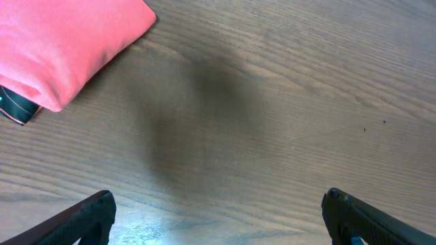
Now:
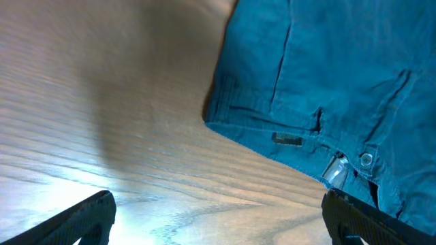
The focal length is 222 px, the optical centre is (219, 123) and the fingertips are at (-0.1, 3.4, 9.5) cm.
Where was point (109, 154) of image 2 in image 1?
[173, 185]
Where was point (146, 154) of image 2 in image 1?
[201, 185]
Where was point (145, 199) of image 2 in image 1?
[201, 223]
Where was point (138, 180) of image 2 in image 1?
[196, 206]
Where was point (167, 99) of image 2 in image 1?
[216, 141]
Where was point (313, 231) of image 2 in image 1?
out of view
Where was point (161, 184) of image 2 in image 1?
[214, 210]
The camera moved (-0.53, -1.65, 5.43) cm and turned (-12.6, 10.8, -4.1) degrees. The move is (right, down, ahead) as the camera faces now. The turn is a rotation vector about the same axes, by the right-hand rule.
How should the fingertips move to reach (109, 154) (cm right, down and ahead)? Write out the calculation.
Same point in image 1: (173, 185)
Lens distortion: small
With the camera's turn undone = (173, 185) rotated by (12.6, -10.8, 4.1) degrees = (127, 132)
Parallax in y = 132 - 154 = -22 px
Pixels from centre = 132 - 123 = 9 px
Depth = (focal length × move down - pixels from centre × move ahead) / parallax = (222 × (-1.65) - 9 × 5.43) / (-22) = (-366.3 - 48.87) / (-22) = -415.17 / (-22) = 18.9 cm
Right of the camera = (x - centre x) × depth / focal length = (109 - 219) × 18.9 / 222 = -9.4 cm
Down from the camera = (y - centre y) × depth / focal length = (154 - 123) × 18.9 / 222 = 2.6 cm
Offset = (right, down, depth) - fingertips = (-9.4, 2.6, 18.9) - (-0.1, 3.4, 9.5) = (-9.3, -0.8, 9.4) cm
Between the fingers? no
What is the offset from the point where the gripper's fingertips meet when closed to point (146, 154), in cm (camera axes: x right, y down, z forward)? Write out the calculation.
Same point in image 1: (201, 185)
Lens distortion: small
With the camera's turn undone = (201, 185) rotated by (12.6, -10.8, 4.1) degrees = (156, 133)
Parallax in y = 133 - 154 = -21 px
Pixels from centre = 133 - 123 = 10 px
Depth = (focal length × move down - pixels from centre × move ahead) / parallax = (222 × (-1.65) - 10 × 5.43) / (-21) = (-366.3 - 54.3) / (-21) = -420.6 / (-21) = 20.0 cm
Right of the camera = (x - centre x) × depth / focal length = (146 - 219) × 20.0 / 222 = -6.6 cm
Down from the camera = (y - centre y) × depth / focal length = (154 - 123) × 20.0 / 222 = 2.8 cm
Offset = (right, down, depth) - fingertips = (-6.6, 2.8, 20.0) - (-0.1, 3.4, 9.5) = (-6.5, -0.6, 10.5) cm
Between the fingers? no
